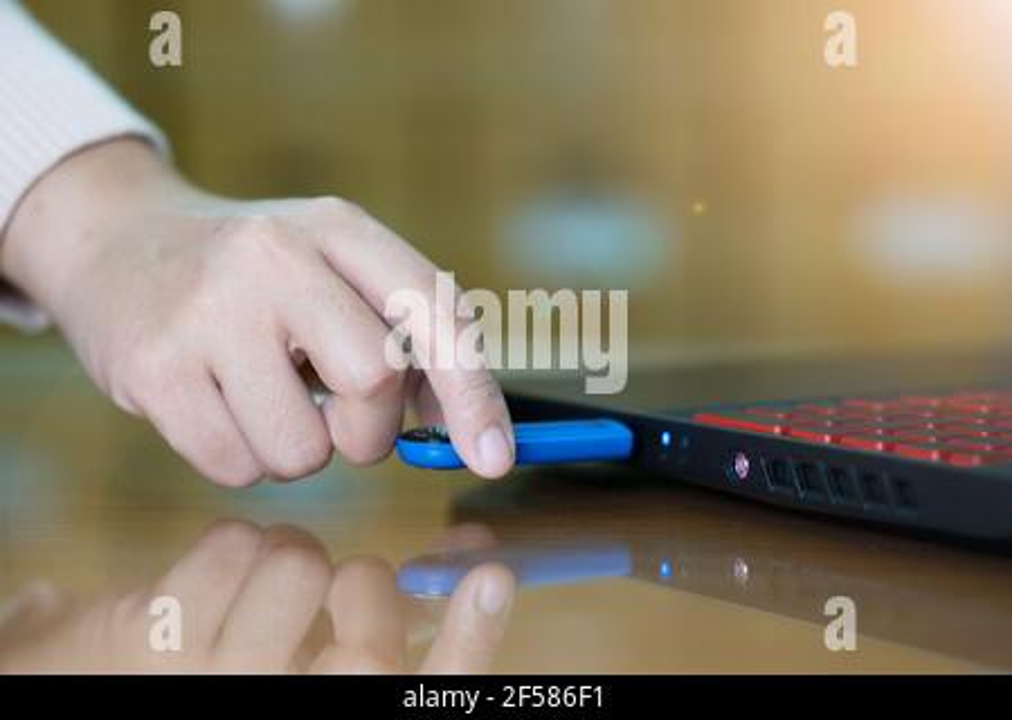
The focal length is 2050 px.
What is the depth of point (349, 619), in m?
0.335
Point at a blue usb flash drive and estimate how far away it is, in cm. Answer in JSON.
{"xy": [527, 444], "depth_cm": 40.9}
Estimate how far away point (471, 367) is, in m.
0.400
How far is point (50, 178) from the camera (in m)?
0.489
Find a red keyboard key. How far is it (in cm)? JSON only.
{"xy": [741, 421], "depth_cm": 39.6}
